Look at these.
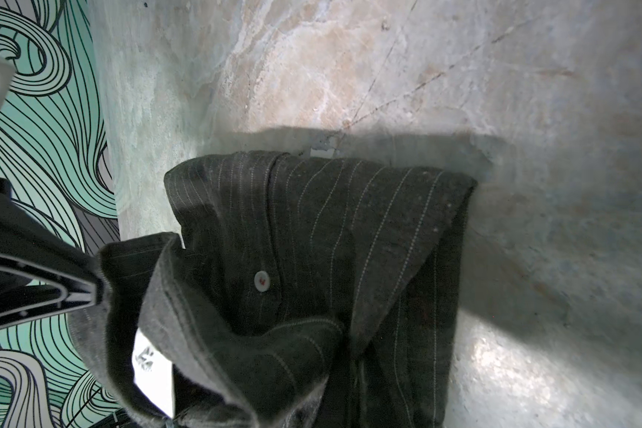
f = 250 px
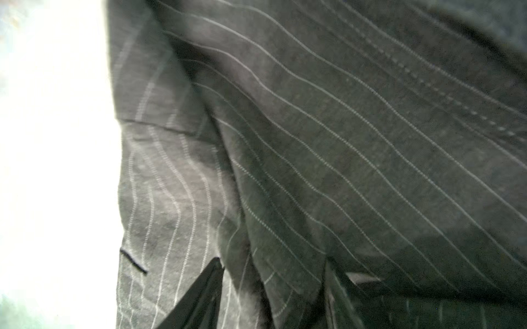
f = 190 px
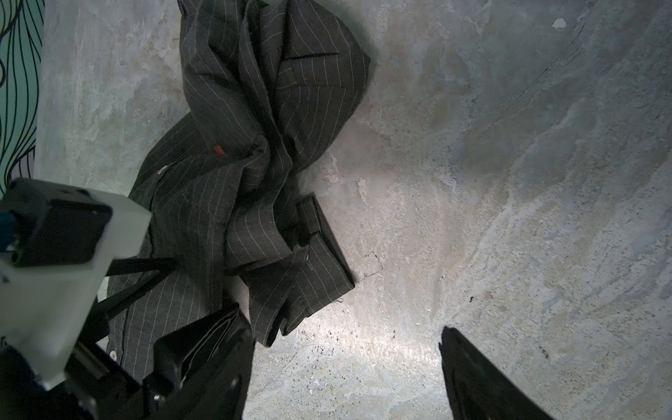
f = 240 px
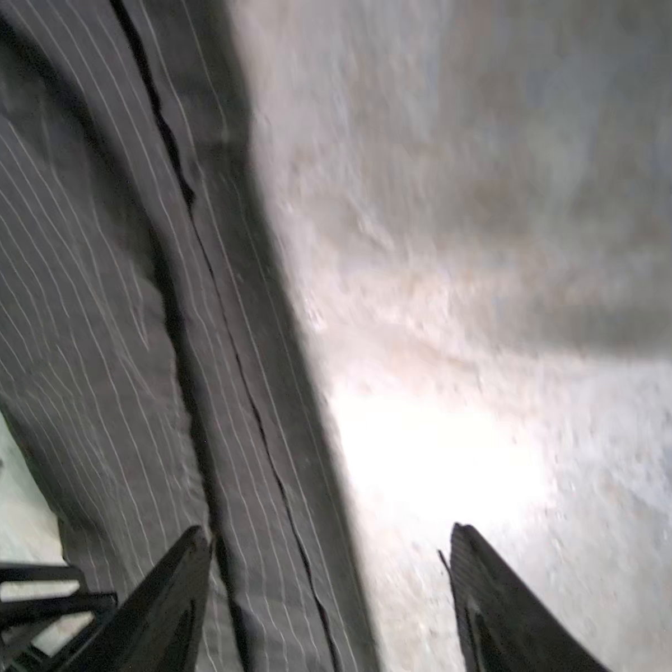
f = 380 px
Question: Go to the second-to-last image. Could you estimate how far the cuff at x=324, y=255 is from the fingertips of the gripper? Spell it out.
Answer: Fourteen centimetres.

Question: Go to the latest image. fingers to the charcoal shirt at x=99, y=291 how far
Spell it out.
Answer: Fifteen centimetres.

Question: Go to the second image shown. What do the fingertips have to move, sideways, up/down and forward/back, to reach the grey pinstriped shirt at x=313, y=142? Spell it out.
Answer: Right by two centimetres / up by five centimetres / forward by three centimetres.

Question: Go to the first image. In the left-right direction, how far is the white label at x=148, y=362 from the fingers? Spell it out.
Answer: Left by ten centimetres.

